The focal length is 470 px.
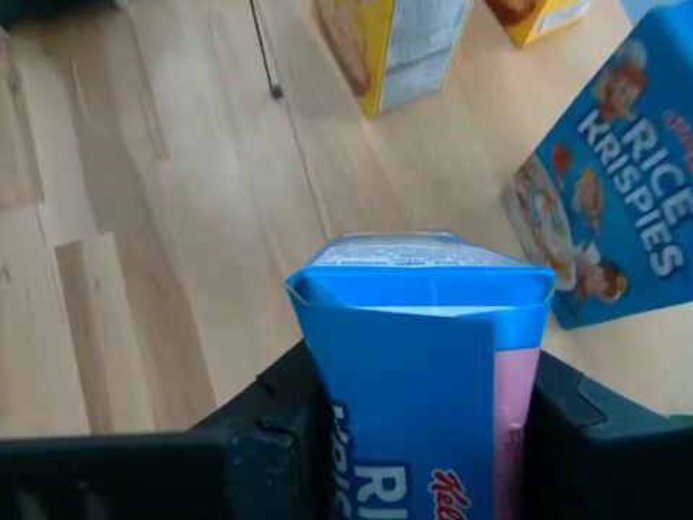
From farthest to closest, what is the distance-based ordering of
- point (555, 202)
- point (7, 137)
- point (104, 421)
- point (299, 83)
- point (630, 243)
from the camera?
1. point (7, 137)
2. point (104, 421)
3. point (299, 83)
4. point (555, 202)
5. point (630, 243)

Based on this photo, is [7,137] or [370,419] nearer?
[370,419]

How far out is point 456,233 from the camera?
22.1cm

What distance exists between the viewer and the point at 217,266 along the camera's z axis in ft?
1.208

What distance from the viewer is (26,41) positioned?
1.366 feet

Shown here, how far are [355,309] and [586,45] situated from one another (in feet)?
0.842

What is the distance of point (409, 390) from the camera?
0.067 metres

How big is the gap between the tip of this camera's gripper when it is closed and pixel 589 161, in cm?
9.5

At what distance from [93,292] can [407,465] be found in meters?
0.355

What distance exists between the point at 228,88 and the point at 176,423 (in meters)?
0.276

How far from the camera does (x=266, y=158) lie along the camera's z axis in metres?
0.392

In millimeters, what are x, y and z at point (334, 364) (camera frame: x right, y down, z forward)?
(-2, 15, 68)

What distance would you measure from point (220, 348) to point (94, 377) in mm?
91

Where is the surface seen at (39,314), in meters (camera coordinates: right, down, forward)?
(-0.229, 0.040, 0.356)

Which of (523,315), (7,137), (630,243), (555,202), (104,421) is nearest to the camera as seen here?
(523,315)

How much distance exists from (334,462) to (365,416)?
0.010 metres

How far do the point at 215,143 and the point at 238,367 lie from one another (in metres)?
0.185

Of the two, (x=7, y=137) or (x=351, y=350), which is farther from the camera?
(x=7, y=137)

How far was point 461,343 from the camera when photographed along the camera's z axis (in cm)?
6.4

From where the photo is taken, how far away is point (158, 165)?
1.276 ft

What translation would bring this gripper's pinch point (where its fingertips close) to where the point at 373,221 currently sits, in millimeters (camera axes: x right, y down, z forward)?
(-2, -37, 113)

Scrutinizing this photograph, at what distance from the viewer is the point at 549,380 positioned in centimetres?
7.2

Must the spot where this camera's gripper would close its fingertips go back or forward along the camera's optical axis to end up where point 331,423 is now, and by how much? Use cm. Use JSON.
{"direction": "back", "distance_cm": 3.4}

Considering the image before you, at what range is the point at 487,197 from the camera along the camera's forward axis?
226 mm

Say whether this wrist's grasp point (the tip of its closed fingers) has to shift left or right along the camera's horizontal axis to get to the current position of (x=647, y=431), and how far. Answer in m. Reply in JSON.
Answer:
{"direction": "right", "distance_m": 0.021}

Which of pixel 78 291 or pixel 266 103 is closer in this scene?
pixel 78 291

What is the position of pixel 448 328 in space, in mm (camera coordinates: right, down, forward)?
(14, 9, 64)
